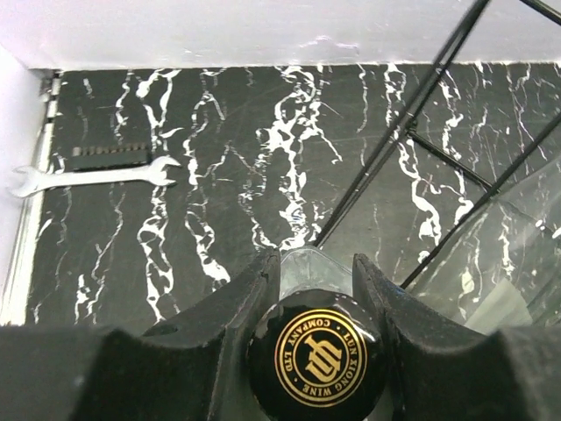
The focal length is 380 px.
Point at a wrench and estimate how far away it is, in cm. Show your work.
Location: (149, 173)
Opposite edges: (25, 181), (164, 170)
Size in the image = √((164 - 25)² + (181 - 170)²) = 139 px
Real size ≈ 14.2 cm
Depth = focal length · real size / size in the image = 380 · 14.2 / 139 = 38.8 cm
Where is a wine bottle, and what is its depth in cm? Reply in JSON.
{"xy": [502, 272], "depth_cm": 23.6}
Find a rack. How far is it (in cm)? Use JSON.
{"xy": [401, 129], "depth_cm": 41.8}
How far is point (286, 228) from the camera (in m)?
0.384
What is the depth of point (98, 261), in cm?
36.7
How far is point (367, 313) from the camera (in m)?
0.090
